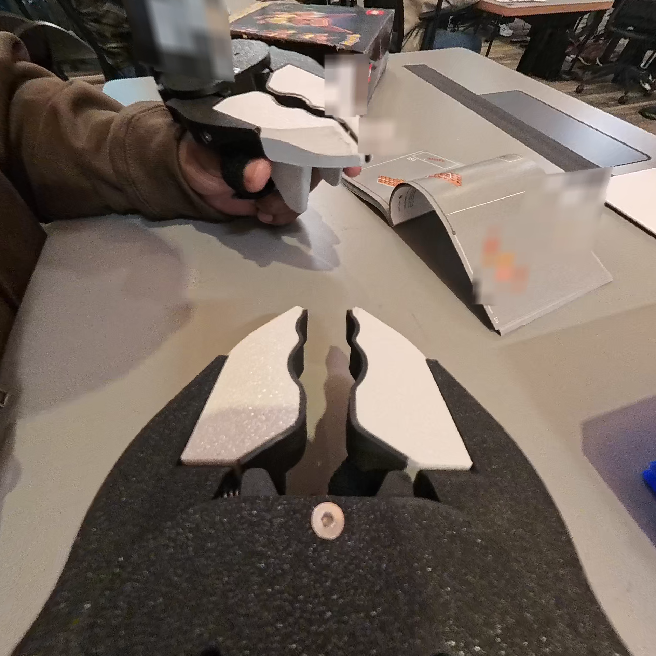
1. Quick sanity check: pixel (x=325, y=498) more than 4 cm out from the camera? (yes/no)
yes
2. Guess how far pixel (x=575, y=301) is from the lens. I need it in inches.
8.6
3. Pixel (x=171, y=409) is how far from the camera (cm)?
7.5
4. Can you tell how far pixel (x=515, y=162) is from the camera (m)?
0.248
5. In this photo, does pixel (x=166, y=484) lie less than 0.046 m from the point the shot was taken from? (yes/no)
no
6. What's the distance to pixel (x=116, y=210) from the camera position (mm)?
273
